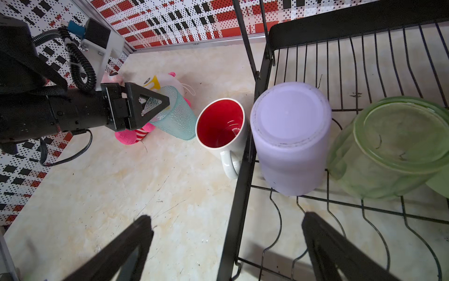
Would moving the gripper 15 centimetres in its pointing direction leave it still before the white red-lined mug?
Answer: yes
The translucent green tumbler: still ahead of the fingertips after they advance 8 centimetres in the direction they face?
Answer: no
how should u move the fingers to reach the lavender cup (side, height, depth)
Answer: right: 4.8 centimetres, then up: 3.5 centimetres, then forward: 4.3 centimetres
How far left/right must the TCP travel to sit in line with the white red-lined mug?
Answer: left: 1.2 centimetres
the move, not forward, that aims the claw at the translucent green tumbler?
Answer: right: 13.5 centimetres, then up: 2.2 centimetres
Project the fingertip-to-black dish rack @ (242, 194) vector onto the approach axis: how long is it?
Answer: 9.3 centimetres
